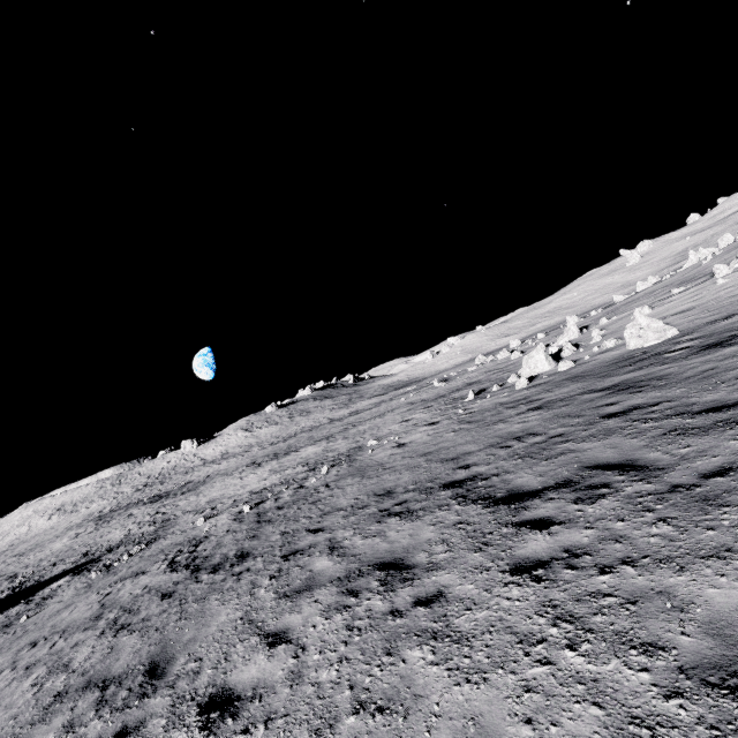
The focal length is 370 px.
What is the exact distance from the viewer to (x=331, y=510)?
10.7 metres

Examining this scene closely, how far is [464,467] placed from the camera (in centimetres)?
951

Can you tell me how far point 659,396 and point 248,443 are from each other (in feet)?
224

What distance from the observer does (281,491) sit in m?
17.4

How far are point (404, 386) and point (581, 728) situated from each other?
219ft

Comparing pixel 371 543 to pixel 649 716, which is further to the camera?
pixel 371 543

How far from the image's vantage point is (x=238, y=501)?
2055 cm

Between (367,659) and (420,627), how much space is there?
68 centimetres

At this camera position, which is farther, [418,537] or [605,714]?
[418,537]

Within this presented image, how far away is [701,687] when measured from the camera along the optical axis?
2.52 metres

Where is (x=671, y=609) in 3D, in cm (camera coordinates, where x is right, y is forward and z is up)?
(262, 319, -208)

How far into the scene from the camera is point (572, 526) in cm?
500

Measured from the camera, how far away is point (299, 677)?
4.29 meters

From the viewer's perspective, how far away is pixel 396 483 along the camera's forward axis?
10648mm

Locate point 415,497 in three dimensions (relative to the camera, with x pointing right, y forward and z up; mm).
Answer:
(1111, 8781, -3060)

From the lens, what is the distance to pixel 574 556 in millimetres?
4379

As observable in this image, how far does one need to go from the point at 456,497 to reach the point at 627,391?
610 cm

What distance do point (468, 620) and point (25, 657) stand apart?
11907mm

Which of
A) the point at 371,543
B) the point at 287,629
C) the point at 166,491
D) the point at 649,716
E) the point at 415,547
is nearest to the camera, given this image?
the point at 649,716

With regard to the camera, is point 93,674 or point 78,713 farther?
point 93,674

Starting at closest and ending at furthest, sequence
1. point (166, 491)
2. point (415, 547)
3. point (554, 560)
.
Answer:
point (554, 560) → point (415, 547) → point (166, 491)

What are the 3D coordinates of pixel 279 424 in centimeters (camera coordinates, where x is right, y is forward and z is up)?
(-1883, 7775, -1178)

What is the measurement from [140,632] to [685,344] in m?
17.4
